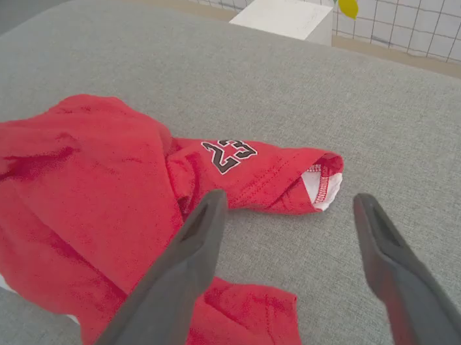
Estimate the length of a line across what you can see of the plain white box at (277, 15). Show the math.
Physical size ≈ 24.3 cm
Edges: (244, 8), (331, 27)
Size in pixels = sqrt((331 - 244)^2 + (27 - 8)^2) = 89 px
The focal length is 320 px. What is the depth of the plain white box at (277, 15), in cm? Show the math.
Depth = focal length * physical size / size in pixels = 320 * 24.3 / 89 = 87.4 cm
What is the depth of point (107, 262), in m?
0.18
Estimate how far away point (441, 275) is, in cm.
20.1
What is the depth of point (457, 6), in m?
0.69
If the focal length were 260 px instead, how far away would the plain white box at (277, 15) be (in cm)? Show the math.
Depth = focal length * physical size / size in pixels = 260 * 24.3 / 89 = 71.0 cm
